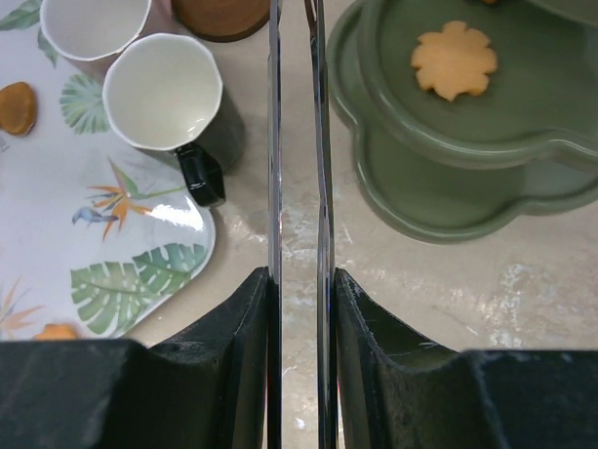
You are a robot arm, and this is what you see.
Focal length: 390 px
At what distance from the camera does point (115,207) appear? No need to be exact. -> approx. 36 centimetres
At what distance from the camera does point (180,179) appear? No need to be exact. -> approx. 36 centimetres
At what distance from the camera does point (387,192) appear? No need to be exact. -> approx. 34 centimetres
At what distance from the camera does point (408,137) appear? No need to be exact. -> approx. 21 centimetres
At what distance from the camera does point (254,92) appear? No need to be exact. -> approx. 37 centimetres
